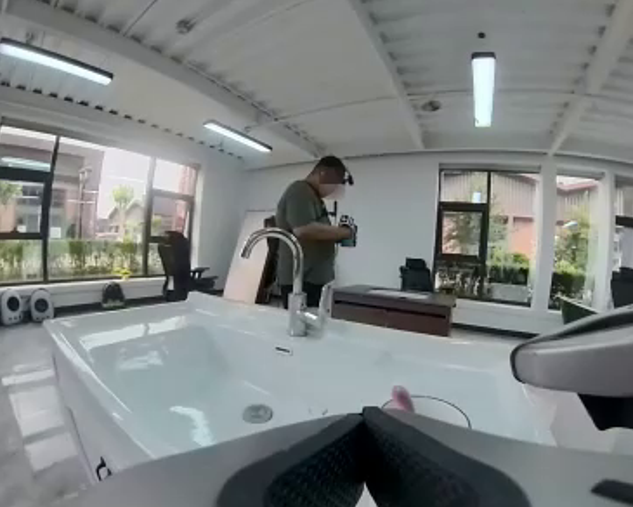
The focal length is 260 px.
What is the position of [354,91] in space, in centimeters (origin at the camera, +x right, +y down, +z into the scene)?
(36.5, -177.2, 263.9)

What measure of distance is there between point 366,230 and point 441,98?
215.9 cm

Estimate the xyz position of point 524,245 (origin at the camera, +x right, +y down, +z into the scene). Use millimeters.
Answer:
(2956, -189, 3065)

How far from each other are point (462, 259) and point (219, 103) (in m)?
3.75

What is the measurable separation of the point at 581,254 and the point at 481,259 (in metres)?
1.52

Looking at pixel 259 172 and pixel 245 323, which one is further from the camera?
pixel 259 172

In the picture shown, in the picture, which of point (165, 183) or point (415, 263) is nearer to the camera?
point (415, 263)

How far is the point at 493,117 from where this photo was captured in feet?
8.38

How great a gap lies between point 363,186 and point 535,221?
8.735 feet

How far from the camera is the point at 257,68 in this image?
2.38 meters

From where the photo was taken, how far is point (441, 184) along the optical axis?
3.65m

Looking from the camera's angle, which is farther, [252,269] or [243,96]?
[252,269]

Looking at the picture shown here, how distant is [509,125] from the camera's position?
8.629 ft

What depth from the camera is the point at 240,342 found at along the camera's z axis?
2.139ft

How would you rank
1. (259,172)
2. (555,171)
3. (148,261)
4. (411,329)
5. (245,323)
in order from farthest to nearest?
1. (259,172)
2. (148,261)
3. (555,171)
4. (411,329)
5. (245,323)

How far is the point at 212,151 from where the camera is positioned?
458.5 cm

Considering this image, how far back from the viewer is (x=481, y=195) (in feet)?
11.08

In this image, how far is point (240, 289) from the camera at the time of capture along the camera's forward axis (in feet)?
13.87

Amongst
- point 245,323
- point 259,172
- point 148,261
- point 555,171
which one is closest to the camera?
point 245,323

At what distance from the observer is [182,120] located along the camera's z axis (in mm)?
3497

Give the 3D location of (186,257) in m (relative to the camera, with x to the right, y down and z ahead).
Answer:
(-1.433, 0.026, 2.811)

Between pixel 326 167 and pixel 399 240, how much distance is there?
2.38 meters

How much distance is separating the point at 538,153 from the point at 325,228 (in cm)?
346.2
